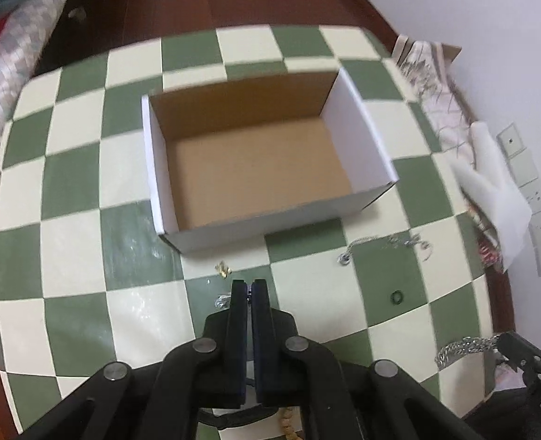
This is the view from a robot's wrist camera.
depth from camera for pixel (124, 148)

26.4 centimeters

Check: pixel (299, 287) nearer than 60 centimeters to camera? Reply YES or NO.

YES

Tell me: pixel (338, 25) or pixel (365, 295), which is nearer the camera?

Pixel (365, 295)

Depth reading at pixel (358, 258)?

26.3 centimeters

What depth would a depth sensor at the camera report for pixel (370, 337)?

24.3 centimeters

